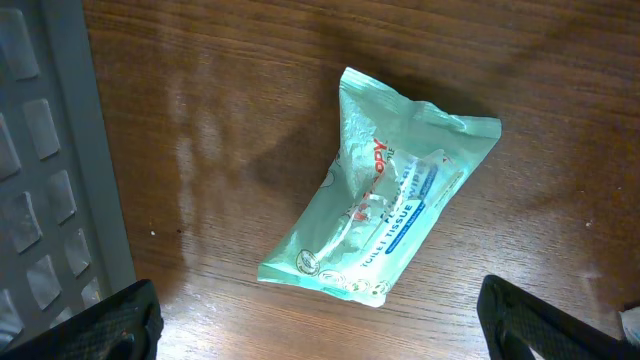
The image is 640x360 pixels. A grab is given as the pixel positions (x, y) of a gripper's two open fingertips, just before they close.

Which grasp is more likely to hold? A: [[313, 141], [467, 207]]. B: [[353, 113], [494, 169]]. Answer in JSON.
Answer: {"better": "A", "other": "finger_hits_object"}

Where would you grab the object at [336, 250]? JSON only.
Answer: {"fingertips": [[297, 167], [449, 229]]}

